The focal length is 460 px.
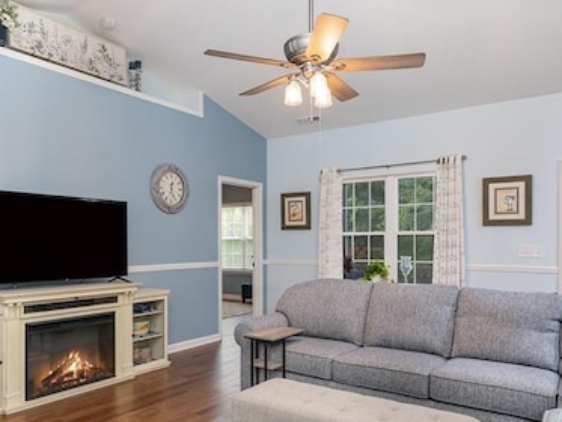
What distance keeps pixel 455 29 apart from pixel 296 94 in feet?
7.24

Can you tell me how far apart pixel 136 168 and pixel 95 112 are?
0.70 meters

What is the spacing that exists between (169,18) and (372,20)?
1.90 m

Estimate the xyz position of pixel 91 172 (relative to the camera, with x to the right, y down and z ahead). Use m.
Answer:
(-1.87, -0.37, 4.53)

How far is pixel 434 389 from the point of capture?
2784 mm

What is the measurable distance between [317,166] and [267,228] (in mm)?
1185

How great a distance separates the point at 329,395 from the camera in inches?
97.0

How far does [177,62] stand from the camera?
5.24m

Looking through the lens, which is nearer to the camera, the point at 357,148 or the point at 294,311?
the point at 294,311

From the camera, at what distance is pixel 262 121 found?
252 inches

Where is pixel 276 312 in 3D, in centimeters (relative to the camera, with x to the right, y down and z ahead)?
(-4, 89, 398)

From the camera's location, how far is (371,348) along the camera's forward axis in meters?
3.38

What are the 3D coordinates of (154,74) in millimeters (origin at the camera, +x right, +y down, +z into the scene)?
(-1492, -1587, 5515)

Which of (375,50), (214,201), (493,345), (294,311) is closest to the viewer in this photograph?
(493,345)

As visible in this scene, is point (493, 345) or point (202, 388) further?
point (202, 388)

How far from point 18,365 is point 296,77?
2.95m

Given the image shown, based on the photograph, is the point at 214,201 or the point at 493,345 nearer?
the point at 493,345

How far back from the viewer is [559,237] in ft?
16.0

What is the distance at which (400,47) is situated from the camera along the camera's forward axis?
14.9 ft

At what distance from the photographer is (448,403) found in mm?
2727

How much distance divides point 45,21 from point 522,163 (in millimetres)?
4981

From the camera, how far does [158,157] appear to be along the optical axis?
5215mm

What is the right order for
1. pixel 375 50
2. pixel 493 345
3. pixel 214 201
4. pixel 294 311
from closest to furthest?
1. pixel 493 345
2. pixel 294 311
3. pixel 375 50
4. pixel 214 201
